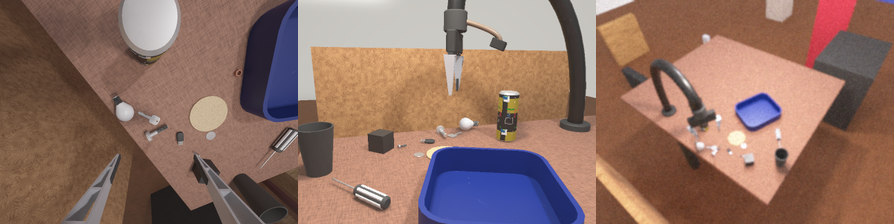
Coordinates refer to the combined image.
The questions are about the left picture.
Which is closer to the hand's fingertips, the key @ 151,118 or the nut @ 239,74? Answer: key
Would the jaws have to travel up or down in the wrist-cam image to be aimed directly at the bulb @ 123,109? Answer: up
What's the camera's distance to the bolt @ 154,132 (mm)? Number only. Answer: 258
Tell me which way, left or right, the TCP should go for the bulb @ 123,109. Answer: left
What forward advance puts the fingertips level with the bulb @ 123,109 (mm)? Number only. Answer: 87
